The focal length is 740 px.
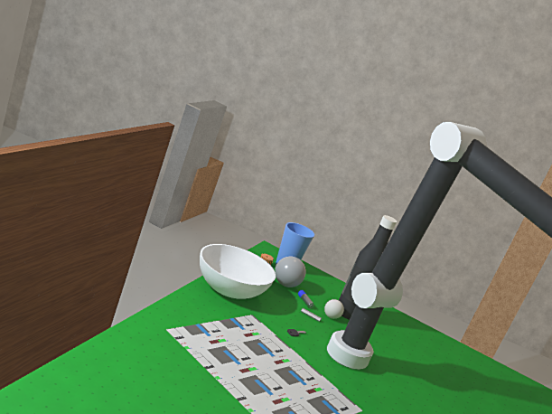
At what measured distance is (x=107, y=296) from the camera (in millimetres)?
1927

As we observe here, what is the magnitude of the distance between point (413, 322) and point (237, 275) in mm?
426

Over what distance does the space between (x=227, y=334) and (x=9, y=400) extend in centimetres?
43.3

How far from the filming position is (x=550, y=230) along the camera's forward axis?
1.12m

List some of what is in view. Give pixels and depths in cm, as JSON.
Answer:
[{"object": "bowl", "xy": [237, 269], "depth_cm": 153.9}, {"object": "ball", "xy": [290, 271], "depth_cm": 155.5}]

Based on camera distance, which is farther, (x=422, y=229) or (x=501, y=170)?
(x=422, y=229)

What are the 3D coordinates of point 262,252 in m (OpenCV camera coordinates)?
(-0.031, 0.106, 1.717)

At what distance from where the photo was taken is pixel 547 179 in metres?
2.81

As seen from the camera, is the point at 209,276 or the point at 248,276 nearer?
the point at 209,276

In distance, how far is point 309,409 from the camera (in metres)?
1.20

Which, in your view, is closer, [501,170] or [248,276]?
[501,170]

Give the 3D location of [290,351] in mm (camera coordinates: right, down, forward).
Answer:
(26, 264, 1348)

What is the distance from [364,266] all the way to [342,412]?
1.225 ft

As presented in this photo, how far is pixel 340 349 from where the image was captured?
135.9 centimetres

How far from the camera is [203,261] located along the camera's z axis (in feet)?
4.68

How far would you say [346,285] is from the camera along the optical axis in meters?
1.55

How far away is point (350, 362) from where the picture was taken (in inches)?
53.39

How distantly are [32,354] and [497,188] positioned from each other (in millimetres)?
1125
